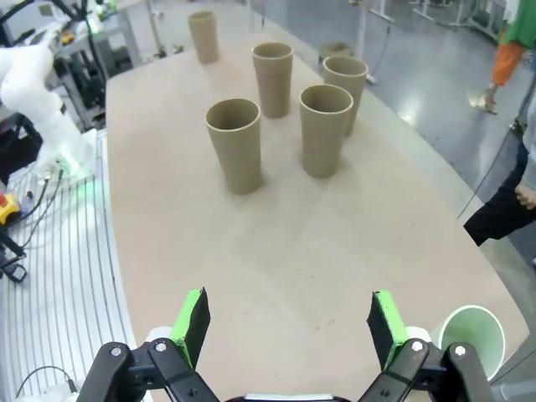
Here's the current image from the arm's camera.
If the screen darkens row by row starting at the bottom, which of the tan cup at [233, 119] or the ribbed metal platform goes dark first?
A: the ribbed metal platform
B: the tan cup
A
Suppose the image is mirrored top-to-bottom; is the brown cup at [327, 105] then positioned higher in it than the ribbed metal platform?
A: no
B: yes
A
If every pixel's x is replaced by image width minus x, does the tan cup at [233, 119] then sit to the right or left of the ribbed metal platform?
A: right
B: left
B
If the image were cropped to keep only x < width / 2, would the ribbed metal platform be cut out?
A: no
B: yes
A
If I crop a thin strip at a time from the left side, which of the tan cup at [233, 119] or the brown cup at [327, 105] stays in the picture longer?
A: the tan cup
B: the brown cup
B
